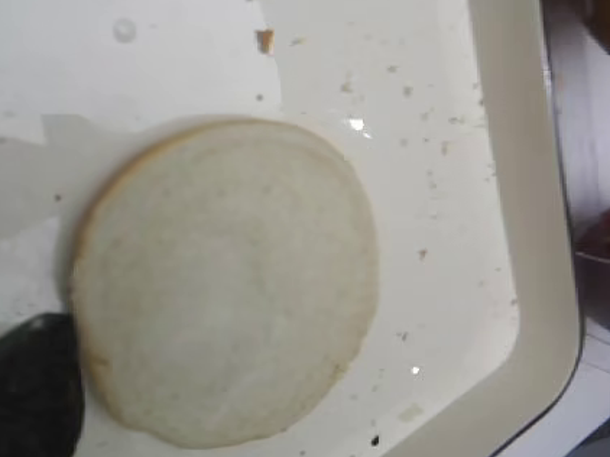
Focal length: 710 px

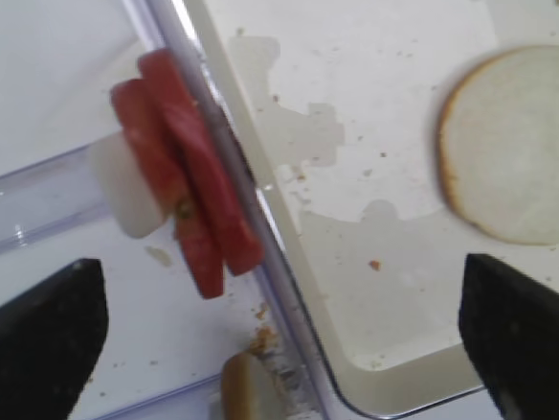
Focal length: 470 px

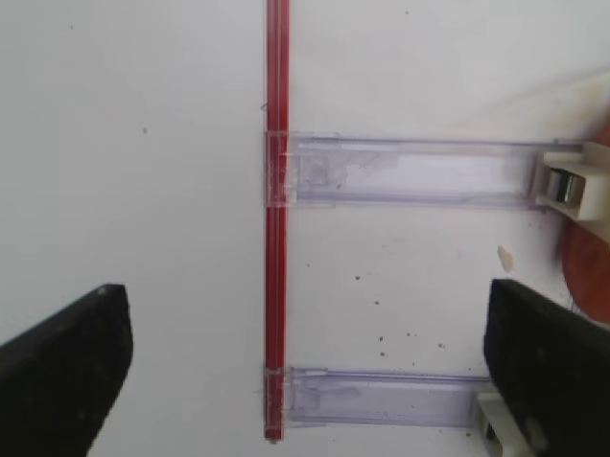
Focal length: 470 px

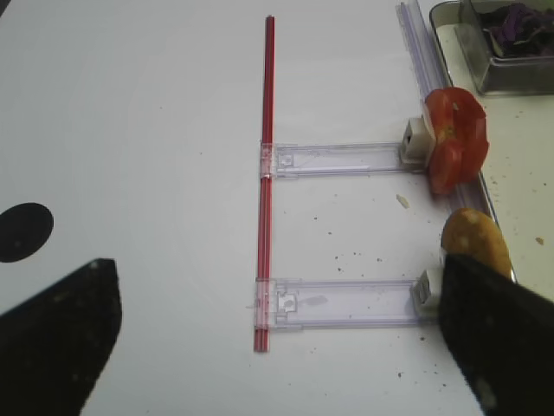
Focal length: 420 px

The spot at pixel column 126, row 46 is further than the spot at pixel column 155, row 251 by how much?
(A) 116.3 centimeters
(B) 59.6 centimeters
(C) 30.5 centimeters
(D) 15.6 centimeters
(D) 15.6 centimeters

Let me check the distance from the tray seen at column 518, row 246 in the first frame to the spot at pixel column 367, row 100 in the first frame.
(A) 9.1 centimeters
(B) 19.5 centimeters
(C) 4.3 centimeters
(A) 9.1 centimeters

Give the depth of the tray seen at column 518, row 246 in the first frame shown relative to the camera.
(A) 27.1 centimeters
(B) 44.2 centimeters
(A) 27.1 centimeters

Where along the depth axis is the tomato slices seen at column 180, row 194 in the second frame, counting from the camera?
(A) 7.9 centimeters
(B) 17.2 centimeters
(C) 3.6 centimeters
(B) 17.2 centimeters

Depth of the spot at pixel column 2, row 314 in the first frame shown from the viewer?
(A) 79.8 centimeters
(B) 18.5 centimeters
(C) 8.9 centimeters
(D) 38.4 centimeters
(B) 18.5 centimeters

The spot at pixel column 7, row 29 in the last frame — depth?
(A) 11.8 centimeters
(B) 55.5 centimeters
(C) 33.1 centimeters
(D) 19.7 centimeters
(B) 55.5 centimeters

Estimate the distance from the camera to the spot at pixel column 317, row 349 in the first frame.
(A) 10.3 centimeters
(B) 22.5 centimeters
(B) 22.5 centimeters

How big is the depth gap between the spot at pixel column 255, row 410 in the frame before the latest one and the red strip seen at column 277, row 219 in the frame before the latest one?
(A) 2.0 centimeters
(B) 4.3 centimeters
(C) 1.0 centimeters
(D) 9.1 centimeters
(B) 4.3 centimeters

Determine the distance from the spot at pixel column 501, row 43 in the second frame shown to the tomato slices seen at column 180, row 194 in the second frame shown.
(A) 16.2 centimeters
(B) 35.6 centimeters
(A) 16.2 centimeters

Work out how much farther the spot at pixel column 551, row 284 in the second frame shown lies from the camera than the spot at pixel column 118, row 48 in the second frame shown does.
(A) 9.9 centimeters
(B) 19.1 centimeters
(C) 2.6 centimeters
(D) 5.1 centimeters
(D) 5.1 centimeters

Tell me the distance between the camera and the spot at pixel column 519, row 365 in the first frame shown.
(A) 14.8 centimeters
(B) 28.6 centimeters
(B) 28.6 centimeters

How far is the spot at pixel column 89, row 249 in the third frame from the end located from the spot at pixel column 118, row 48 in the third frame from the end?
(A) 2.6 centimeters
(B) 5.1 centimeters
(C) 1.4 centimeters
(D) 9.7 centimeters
(D) 9.7 centimeters

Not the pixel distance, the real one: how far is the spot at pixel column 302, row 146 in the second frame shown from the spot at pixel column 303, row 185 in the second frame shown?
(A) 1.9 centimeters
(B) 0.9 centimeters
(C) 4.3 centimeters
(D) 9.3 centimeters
(A) 1.9 centimeters

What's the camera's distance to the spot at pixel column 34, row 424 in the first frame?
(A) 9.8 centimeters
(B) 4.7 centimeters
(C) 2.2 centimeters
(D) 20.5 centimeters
(A) 9.8 centimeters

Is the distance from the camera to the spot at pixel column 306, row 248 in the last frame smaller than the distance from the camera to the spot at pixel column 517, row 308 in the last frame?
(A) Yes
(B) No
(B) No

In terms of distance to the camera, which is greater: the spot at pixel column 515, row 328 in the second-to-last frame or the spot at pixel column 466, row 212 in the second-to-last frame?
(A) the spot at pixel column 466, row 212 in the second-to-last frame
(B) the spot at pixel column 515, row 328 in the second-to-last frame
(A) the spot at pixel column 466, row 212 in the second-to-last frame

